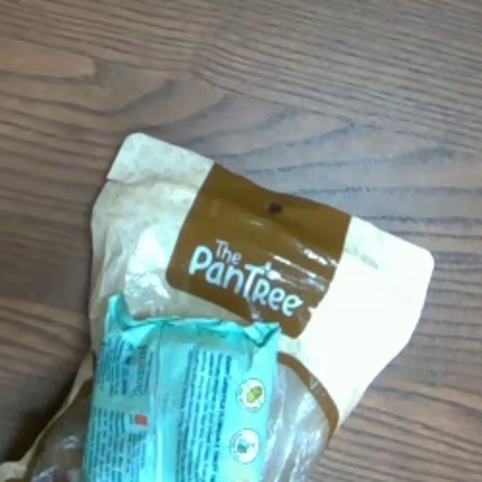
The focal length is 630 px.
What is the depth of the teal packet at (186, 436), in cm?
24.9
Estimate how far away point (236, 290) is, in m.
0.269
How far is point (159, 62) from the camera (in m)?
0.311
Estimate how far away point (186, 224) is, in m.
0.275
